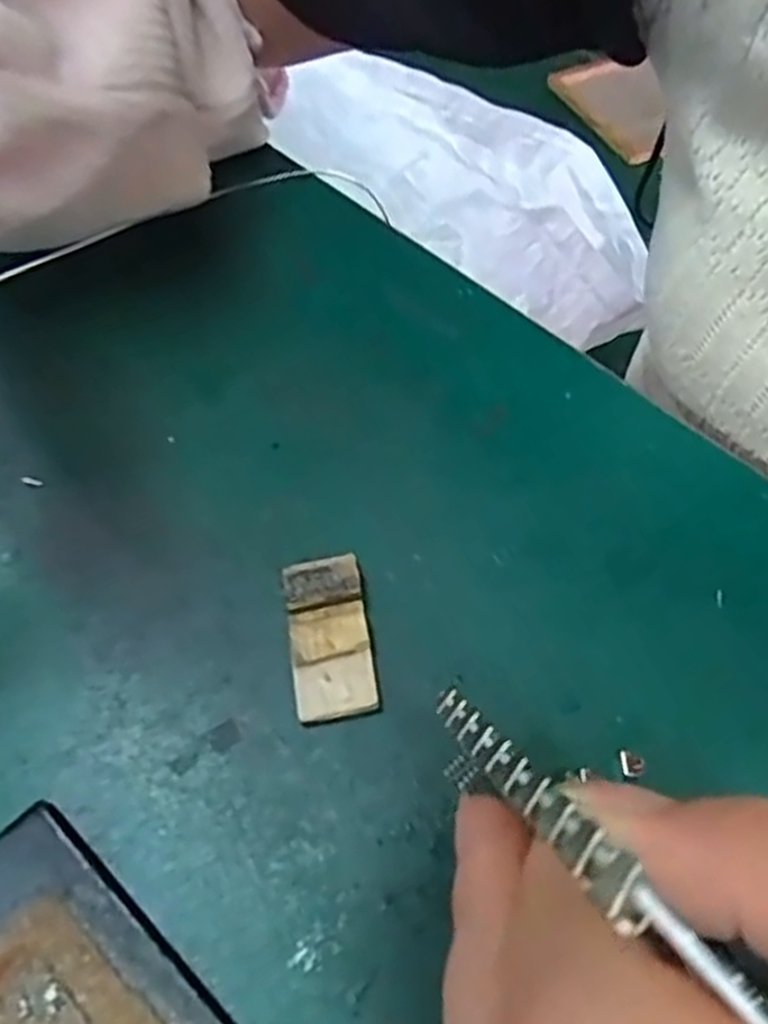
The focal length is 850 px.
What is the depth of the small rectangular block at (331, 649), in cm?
19.7
